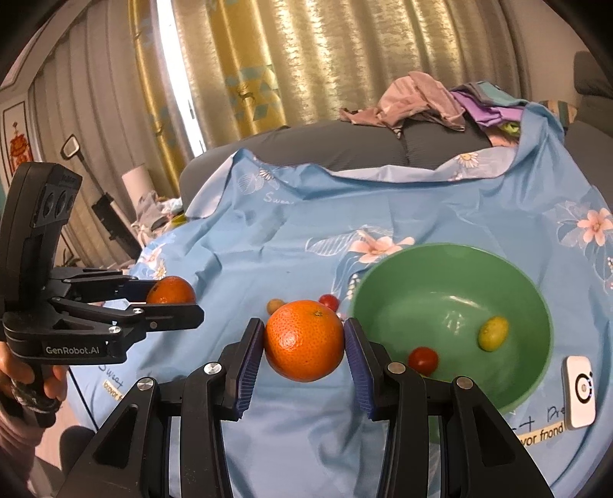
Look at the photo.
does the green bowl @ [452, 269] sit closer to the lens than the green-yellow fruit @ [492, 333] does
Nope.

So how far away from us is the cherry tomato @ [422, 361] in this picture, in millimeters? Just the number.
191

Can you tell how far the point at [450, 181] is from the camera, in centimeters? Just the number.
50.0

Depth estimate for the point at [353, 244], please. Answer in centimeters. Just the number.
36.7

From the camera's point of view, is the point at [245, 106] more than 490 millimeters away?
Yep.

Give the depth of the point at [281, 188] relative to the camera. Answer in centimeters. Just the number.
65.8

